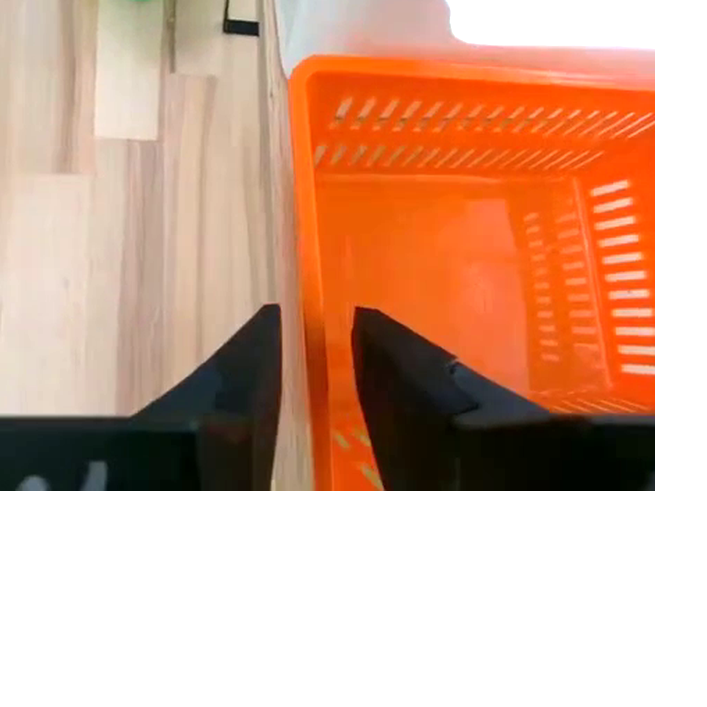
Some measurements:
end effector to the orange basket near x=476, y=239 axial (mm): 88
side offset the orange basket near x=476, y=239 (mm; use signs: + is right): 75
